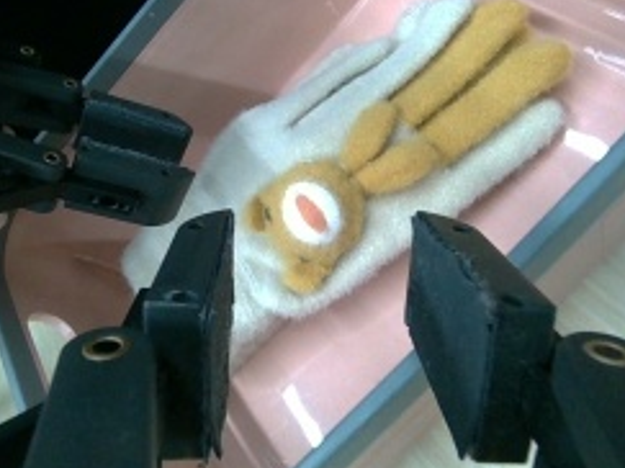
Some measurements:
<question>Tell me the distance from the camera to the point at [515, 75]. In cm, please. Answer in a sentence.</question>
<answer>That's 21.3 cm.</answer>
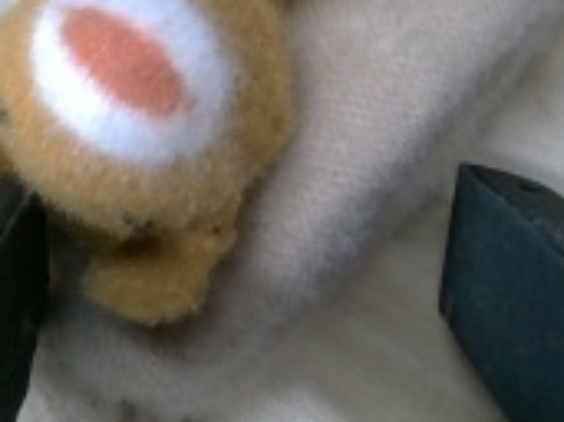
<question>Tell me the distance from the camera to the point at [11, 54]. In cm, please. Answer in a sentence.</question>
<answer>That's 8.8 cm.</answer>
